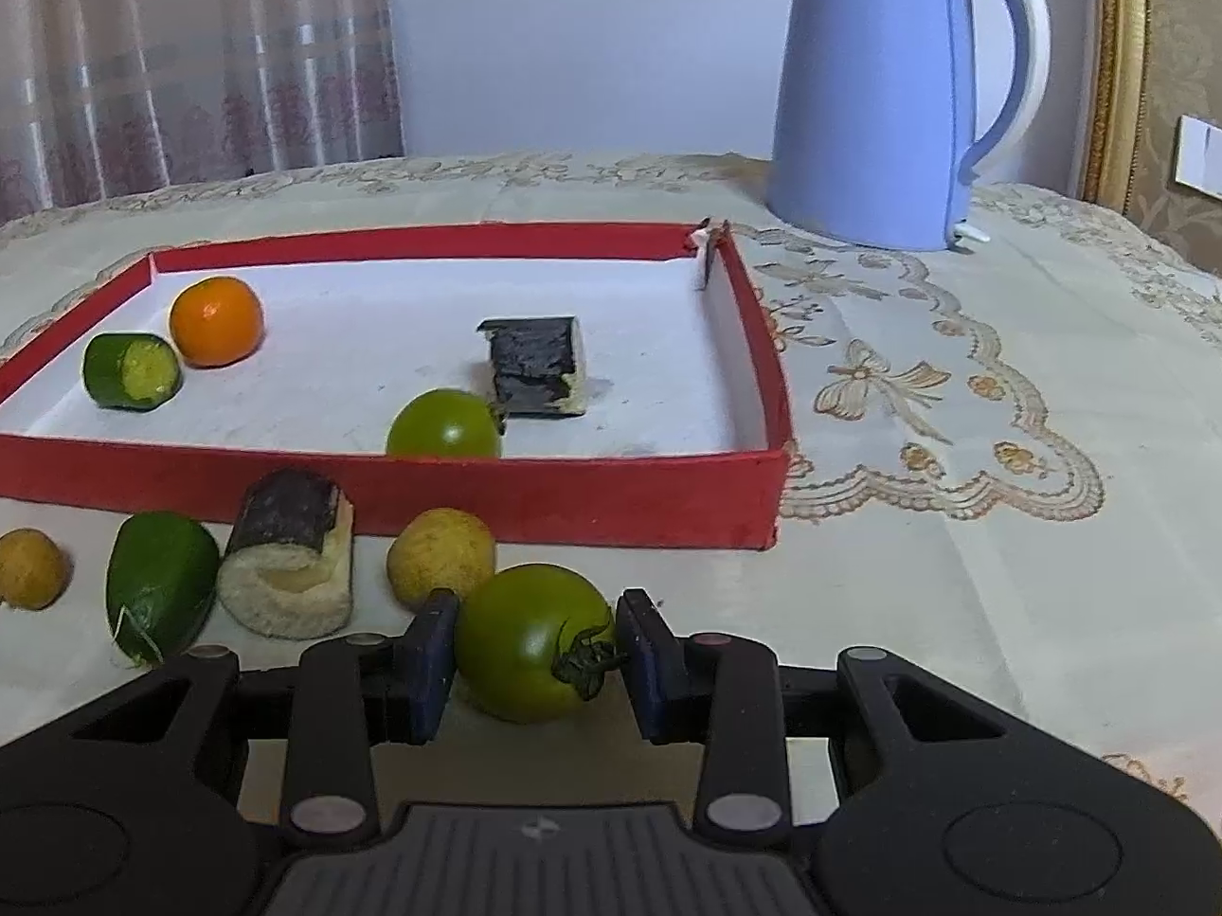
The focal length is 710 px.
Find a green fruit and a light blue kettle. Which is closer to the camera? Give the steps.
Green fruit: at (535, 645), depth ≈ 12.3 cm
Light blue kettle: at (877, 158), depth ≈ 40.0 cm
Compare the depths: 12.3 < 40.0
Closer to the camera: green fruit
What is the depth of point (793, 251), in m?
0.409
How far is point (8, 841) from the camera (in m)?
0.042
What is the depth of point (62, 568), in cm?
18.6
